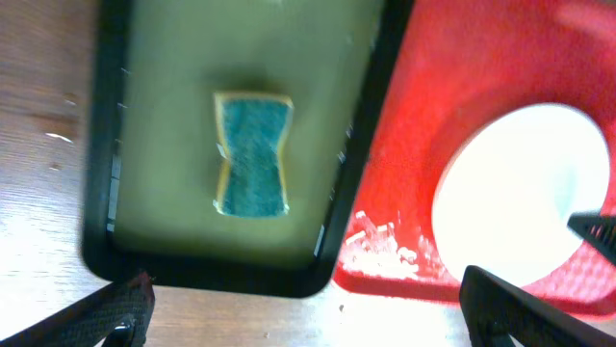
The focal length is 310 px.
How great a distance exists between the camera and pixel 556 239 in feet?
1.128

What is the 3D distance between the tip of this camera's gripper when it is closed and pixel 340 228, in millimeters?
177

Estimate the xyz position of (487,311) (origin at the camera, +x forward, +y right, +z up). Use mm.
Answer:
(82, 47, -36)

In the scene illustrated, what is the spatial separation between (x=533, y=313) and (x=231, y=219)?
0.761 ft

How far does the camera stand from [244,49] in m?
0.232

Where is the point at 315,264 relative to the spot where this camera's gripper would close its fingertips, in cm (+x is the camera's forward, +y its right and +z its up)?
(19.8, 0.7, -5.1)

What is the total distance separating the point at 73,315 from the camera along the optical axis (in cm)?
6.6

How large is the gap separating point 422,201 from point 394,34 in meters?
0.155

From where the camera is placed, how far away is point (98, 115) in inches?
7.92

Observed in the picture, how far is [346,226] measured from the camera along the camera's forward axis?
26.3 centimetres

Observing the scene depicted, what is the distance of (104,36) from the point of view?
202mm

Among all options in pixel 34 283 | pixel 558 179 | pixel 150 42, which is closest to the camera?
pixel 150 42

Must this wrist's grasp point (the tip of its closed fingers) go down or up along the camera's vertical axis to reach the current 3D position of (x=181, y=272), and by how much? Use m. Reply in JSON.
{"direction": "down", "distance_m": 0.052}

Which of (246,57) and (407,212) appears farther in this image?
(407,212)

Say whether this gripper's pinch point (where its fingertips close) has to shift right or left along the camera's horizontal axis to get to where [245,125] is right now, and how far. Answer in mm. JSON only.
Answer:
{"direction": "left", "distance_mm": 44}

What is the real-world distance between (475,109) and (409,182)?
0.293 ft

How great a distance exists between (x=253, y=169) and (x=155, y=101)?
8.8 cm

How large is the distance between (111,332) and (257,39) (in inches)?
8.22

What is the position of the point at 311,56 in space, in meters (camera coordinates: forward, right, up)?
(0.242, 0.002, 0.091)

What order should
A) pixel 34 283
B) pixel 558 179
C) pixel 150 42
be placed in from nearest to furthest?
pixel 150 42
pixel 34 283
pixel 558 179

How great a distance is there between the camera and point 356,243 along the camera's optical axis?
0.299 meters

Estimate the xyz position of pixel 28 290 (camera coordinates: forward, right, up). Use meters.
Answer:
(0.255, -0.231, -0.096)

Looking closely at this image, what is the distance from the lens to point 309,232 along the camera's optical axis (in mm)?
285

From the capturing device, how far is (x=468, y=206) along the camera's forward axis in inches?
12.16

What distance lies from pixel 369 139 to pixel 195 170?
139mm

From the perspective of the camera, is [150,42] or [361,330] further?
[361,330]

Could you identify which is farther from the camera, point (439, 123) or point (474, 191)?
point (474, 191)
